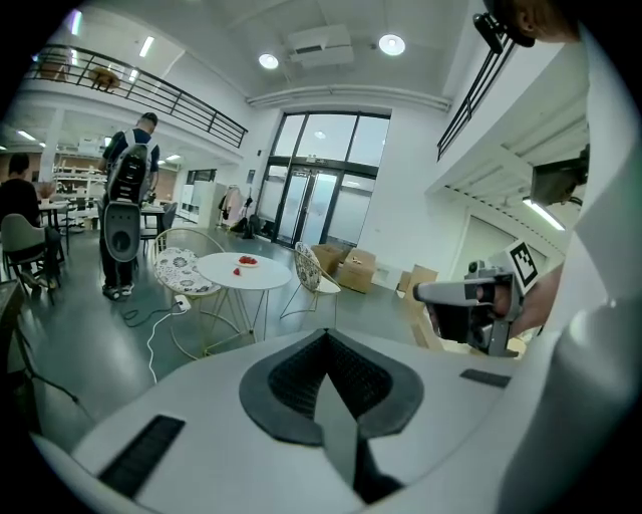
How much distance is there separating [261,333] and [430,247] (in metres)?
3.71

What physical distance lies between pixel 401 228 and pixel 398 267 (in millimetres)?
926

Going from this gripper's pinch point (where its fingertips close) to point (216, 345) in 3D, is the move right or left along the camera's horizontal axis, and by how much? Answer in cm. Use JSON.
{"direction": "left", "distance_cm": 77.2}

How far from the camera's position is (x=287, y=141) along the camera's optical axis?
417.8 centimetres

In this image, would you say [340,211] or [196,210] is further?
[196,210]

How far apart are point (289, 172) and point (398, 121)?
340.0cm

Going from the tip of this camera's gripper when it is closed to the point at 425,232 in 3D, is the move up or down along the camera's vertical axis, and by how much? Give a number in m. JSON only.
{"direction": "up", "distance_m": 0.576}

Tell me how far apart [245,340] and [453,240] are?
13.988 ft

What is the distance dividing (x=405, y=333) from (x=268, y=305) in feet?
5.89

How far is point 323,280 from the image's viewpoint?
4.171ft

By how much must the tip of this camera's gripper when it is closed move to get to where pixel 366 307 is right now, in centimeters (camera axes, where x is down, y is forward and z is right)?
(75.4, 208.5, 66.2)

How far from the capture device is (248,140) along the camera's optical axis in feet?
13.95

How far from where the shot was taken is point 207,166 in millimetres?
4553

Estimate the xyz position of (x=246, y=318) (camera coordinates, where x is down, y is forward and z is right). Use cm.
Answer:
(59.2, 125.6, -70.8)

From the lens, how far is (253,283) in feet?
2.00

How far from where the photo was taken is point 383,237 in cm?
343.8

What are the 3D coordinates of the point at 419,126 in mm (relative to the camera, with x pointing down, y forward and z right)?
(-3274, 2774, 2478)

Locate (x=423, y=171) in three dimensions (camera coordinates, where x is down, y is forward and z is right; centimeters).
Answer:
(-198.6, 292.7, 239.1)

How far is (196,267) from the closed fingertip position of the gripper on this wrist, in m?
1.14

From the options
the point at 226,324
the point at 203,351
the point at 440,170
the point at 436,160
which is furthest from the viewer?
the point at 436,160

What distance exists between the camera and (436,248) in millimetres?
3056

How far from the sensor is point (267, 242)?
178.69 inches

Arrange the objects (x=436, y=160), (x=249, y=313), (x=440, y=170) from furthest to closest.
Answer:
(x=436, y=160) → (x=440, y=170) → (x=249, y=313)

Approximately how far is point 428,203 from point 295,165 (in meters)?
3.82

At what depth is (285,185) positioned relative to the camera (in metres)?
4.30

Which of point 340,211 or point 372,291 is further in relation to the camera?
point 340,211

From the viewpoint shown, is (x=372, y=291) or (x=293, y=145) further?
(x=293, y=145)
